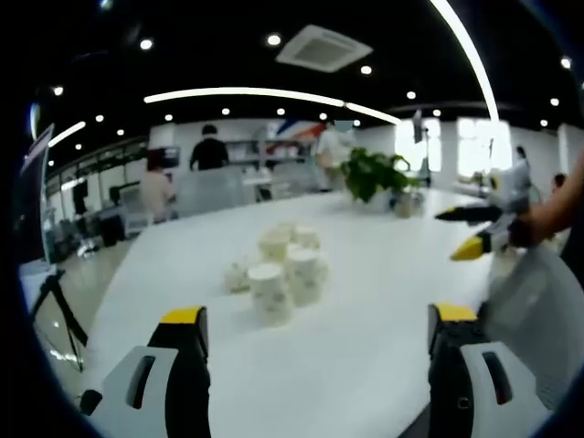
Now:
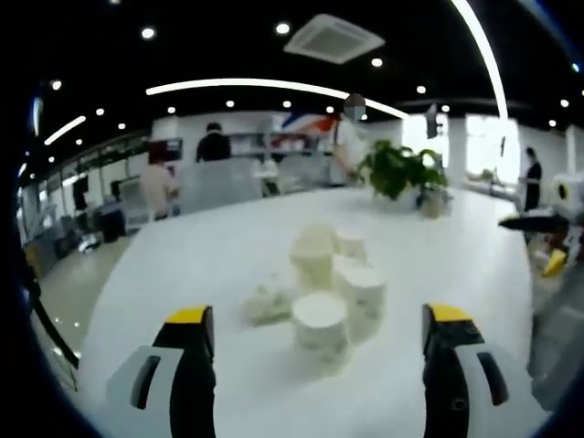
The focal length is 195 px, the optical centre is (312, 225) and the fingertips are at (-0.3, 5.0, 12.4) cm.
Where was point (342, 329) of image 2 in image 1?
[276, 284]
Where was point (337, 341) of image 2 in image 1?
[274, 293]
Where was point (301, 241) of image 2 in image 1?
[267, 234]
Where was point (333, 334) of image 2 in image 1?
[270, 286]
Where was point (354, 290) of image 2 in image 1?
[293, 264]
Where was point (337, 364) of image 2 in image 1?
[279, 317]
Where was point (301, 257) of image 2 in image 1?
[264, 244]
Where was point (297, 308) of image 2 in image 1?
[249, 271]
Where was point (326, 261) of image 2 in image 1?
[282, 248]
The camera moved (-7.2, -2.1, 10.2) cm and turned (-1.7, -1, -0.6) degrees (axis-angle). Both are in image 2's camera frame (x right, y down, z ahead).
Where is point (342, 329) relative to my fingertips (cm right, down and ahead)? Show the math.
In image 1: (276, 284)
Lens distortion: too large to triangulate
Depth ≈ 15.8 cm
Right of the camera ≈ 2.7 cm
Down from the camera ≈ 9.5 cm
From the fingertips = (right, down, depth) − fingertips = (2.7, 9.5, 15.8) − (-0.3, 5.0, 12.4) = (3.0, 4.5, 3.4) cm
Would the fingertips close on that exact spot? no
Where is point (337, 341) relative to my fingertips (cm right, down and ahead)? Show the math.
In image 1: (274, 293)
Lens distortion: too large to triangulate
Depth ≈ 15.7 cm
Right of the camera ≈ 2.3 cm
Down from the camera ≈ 10.8 cm
From the fingertips = (right, down, depth) − fingertips = (2.3, 10.8, 15.7) − (-0.3, 5.0, 12.4) = (2.6, 5.8, 3.3) cm
Would the fingertips close on that exact spot? no
